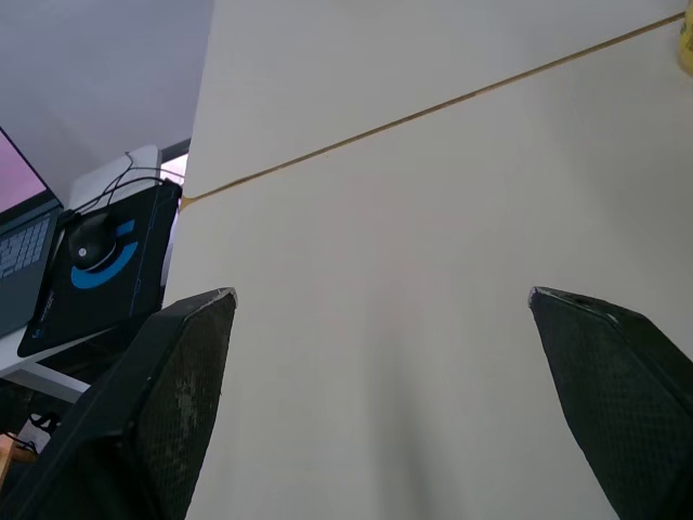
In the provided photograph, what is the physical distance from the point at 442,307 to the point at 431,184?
0.251 ft

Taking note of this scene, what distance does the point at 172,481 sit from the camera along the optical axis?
0.210ft

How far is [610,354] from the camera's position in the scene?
71 millimetres

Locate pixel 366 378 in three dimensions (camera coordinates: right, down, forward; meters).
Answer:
(0.008, 0.050, 0.186)

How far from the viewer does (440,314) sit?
189 mm

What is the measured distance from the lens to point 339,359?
195mm

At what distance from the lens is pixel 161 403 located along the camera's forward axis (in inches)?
2.43

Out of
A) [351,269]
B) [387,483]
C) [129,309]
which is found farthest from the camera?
[129,309]

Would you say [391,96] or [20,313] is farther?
[20,313]

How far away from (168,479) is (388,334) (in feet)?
0.45

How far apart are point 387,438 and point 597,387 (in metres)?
0.11

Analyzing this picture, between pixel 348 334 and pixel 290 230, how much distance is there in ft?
0.27

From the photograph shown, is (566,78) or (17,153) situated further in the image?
(17,153)

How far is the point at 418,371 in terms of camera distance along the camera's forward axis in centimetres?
17.9

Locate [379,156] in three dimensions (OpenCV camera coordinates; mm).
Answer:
(20, -65, 262)

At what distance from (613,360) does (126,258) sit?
593 mm

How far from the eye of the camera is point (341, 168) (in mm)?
269

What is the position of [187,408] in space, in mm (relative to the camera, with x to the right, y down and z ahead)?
(-26, 24, 70)

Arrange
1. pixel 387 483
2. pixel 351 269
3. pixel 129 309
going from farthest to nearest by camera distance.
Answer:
pixel 129 309, pixel 351 269, pixel 387 483

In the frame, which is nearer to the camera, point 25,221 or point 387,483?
point 387,483

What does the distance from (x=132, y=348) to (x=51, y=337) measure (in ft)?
1.75

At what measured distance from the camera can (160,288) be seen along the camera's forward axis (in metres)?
0.51

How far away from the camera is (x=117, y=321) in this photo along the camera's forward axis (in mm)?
498
